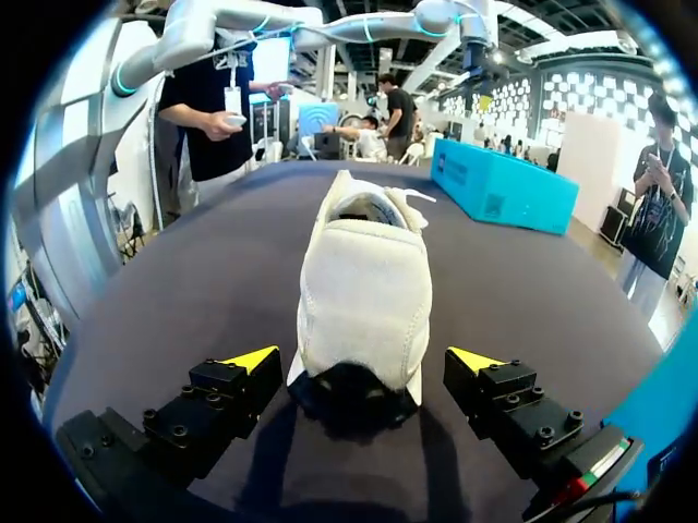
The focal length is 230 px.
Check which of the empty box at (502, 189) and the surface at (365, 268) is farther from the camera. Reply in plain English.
The empty box at (502, 189), by depth.

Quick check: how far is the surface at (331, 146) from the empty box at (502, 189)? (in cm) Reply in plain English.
~243.1 cm

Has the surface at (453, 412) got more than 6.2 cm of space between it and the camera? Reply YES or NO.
YES

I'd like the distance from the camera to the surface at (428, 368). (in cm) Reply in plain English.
It's roughly 16.1 cm from the lens.

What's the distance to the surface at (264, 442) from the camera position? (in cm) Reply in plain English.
10.5 cm, roughly.

